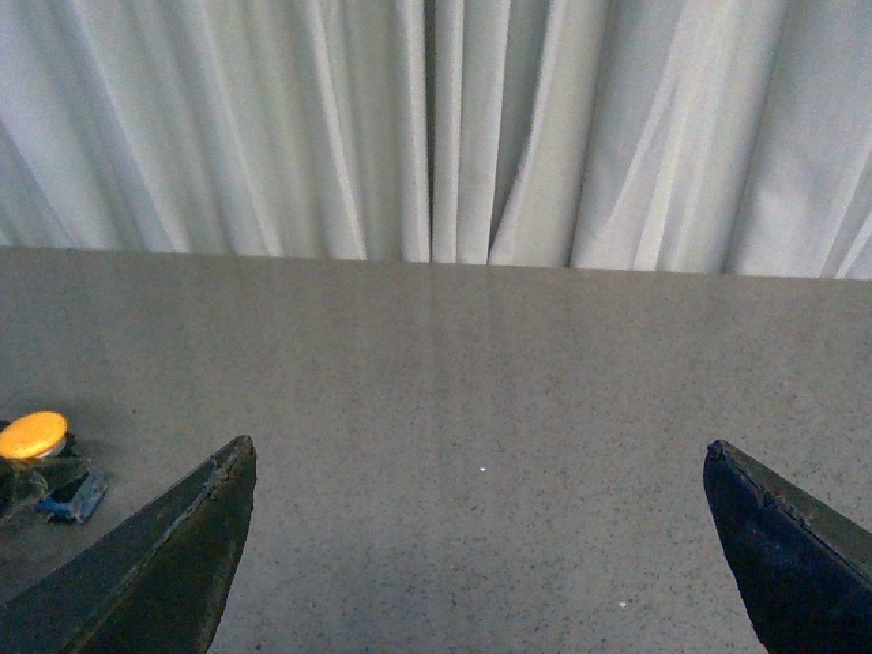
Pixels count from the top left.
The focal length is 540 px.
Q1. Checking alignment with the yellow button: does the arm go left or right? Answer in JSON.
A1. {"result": "left"}

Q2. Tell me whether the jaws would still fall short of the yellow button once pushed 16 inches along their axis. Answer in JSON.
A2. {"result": false}

